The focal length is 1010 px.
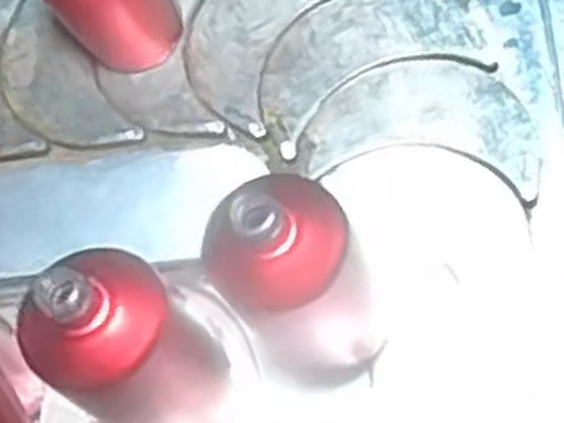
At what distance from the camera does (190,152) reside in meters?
0.781

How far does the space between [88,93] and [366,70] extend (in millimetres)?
218

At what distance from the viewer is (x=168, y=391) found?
0.631 meters

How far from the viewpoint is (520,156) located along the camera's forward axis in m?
0.716

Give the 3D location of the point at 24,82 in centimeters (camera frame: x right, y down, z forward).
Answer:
(-19.9, -10.1, 85.3)

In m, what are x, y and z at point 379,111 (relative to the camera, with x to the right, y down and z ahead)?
(0.074, -0.075, 0.761)

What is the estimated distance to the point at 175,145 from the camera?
789mm

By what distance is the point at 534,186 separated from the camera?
708 mm

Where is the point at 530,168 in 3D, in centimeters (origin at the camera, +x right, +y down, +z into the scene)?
(17.9, -3.1, 71.2)

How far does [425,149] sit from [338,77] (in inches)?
3.73

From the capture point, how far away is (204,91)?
803mm

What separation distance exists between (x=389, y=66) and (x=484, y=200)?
0.443 feet

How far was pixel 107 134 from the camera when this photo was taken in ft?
2.648

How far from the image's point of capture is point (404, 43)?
78.0cm

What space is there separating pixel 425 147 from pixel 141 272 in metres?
0.266

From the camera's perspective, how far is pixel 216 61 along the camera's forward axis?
810 millimetres
